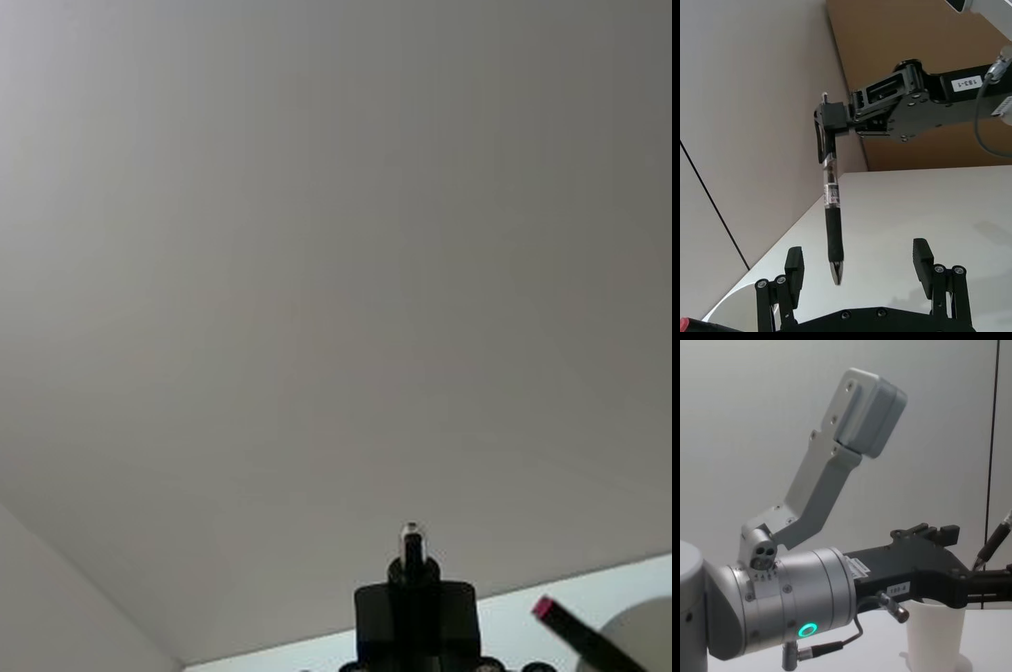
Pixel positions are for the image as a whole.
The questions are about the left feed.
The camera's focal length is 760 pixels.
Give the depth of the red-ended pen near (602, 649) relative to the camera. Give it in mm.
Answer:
The camera is separated from the red-ended pen near (602, 649) by 366 mm.
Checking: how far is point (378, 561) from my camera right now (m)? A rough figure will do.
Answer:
From the lens, point (378, 561) is about 0.72 m away.
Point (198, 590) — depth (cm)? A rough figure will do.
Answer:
The distance between the lens and point (198, 590) is 89 cm.
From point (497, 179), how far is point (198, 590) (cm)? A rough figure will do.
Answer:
Measured in 3D, the distance from point (497, 179) to point (198, 590) is 64 cm.
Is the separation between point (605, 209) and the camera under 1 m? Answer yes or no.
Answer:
Yes.
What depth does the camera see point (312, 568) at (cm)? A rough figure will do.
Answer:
Relative to the camera, point (312, 568) sits at a depth of 76 cm.
